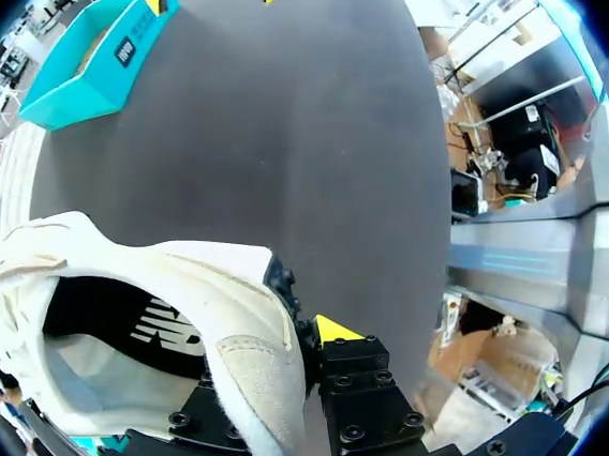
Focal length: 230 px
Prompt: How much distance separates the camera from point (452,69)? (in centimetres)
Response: 117.9cm

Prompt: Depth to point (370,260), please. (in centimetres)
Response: 34.4cm

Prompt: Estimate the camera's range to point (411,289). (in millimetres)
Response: 355mm

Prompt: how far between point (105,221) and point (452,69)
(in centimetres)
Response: 218.5cm

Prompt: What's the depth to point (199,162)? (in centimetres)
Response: 30.8cm

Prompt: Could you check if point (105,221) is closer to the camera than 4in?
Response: no

